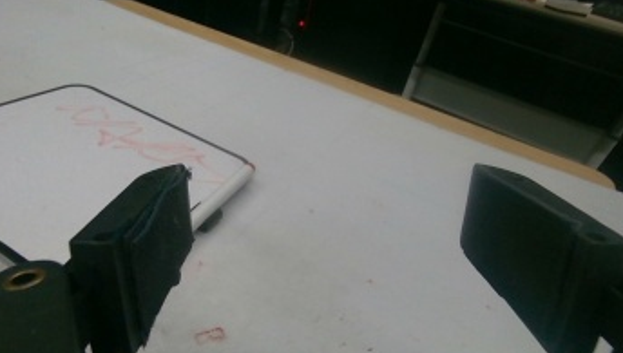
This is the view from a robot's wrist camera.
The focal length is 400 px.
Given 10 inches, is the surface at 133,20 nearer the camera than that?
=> nope
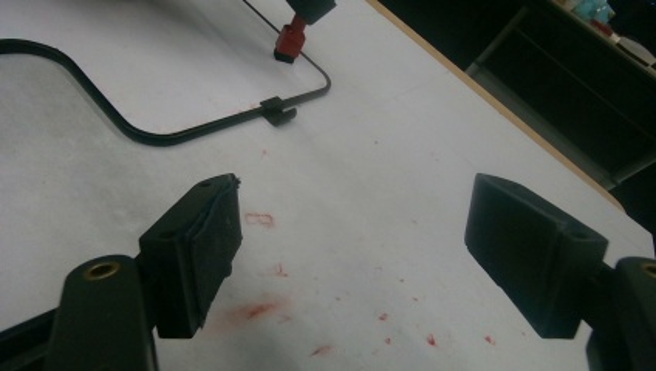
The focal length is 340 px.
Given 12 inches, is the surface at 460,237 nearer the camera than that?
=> yep
